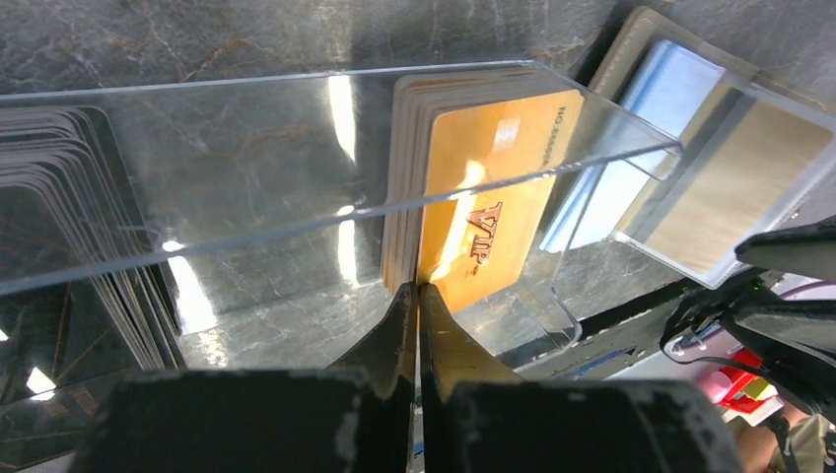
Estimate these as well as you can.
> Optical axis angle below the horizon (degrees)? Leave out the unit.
41
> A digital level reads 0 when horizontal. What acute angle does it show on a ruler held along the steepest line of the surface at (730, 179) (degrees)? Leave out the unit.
55
